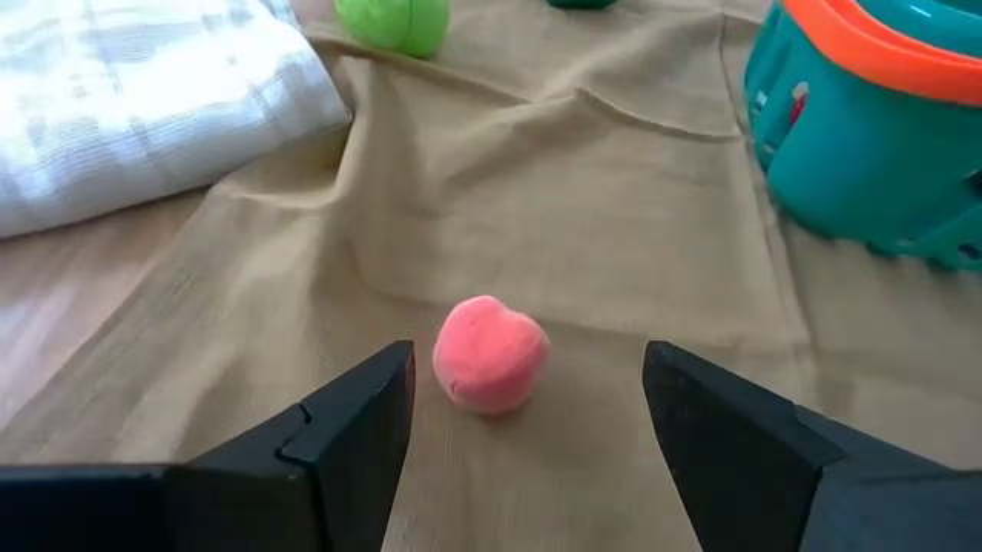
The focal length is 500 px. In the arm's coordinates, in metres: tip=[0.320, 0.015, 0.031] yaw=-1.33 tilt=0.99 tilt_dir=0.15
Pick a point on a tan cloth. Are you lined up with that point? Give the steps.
Tan cloth: at (537, 178)
Spot straight below the gripper: (509, 433)
Offset right in the image ≈ 0.013 m
Offset up in the image ≈ 0.107 m
Image right, in the arm's axes = (cos(yaw), sin(yaw)) = (cos(-1.33), sin(-1.33)) = (0.238, -0.971)
Image up, in the arm's axes = (-sin(yaw), cos(yaw)) = (0.971, 0.238)
Move = offset right * image right + offset up * image up = 0.013 * (0.238, -0.971) + 0.107 * (0.971, 0.238) = (0.107, 0.013) m
Target = tip + move = (0.320, 0.015) + (0.107, 0.013) = (0.427, 0.028) m
Distance to move = sqrt(0.107^2 + 0.013^2) = 0.108 m
Lined up (within 0.02 m)? 0.108 >= 0.02, so no
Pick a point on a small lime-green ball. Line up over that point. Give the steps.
Small lime-green ball: at (401, 25)
Spot straight below the gripper: (509, 433)
Offset right in the image ≈ -0.050 m
Offset up in the image ≈ 0.170 m
Image right, in the arm's axes = (cos(yaw), sin(yaw)) = (cos(-1.33), sin(-1.33)) = (0.238, -0.971)
Image up, in the arm's axes = (-sin(yaw), cos(yaw)) = (0.971, 0.238)
Move = offset right * image right + offset up * image up = -0.050 * (0.238, -0.971) + 0.170 * (0.971, 0.238) = (0.153, 0.089) m
Target = tip + move = (0.320, 0.015) + (0.153, 0.089) = (0.473, 0.104) m
Distance to move = sqrt(0.153^2 + 0.089^2) = 0.177 m
Lined up before moving (within 0.02 m)? 0.177 >= 0.02, so no
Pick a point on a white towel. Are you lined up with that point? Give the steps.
White towel: at (158, 89)
Spot straight below the gripper: (509, 433)
Offset right in the image ≈ -0.127 m
Offset up in the image ≈ 0.106 m
Image right, in the arm's axes = (cos(yaw), sin(yaw)) = (cos(-1.33), sin(-1.33)) = (0.238, -0.971)
Image up, in the arm's axes = (-sin(yaw), cos(yaw)) = (0.971, 0.238)
Move = offset right * image right + offset up * image up = -0.127 * (0.238, -0.971) + 0.106 * (0.971, 0.238) = (0.073, 0.149) m
Target = tip + move = (0.320, 0.015) + (0.073, 0.149) = (0.393, 0.164) m
Distance to move = sqrt(0.073^2 + 0.149^2) = 0.166 m
Lined up (within 0.02 m)? 0.166 >= 0.02, so no
